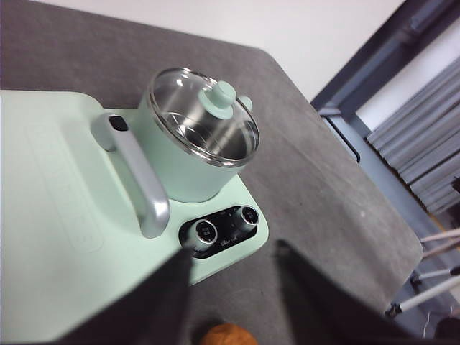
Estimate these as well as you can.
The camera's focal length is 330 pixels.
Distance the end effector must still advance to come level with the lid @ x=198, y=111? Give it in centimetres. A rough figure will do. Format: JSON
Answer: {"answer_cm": 30}
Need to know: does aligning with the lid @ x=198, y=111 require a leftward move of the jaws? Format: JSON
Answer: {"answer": true}
